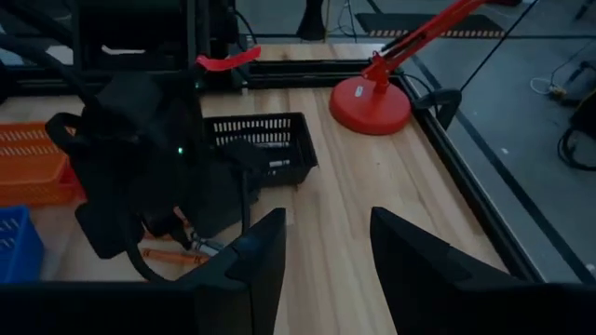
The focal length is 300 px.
1. How far does pixel [168, 45] lie from the point of view of this shot?
8.4 in
2. How far does pixel [492, 34] lie from the point of view of this shot?
118.9 in
3. How far does pixel [181, 73] lie from the point of view of this shot?
8.2 in
4. How far does pixel [238, 259] lie from the point of view of this shot?
2.7 in
5. How far does pixel [386, 215] lie from the point of view of this shot?
3.8 in
6. How far does pixel [530, 60] lie from the point of view of this shot?
106.4 in
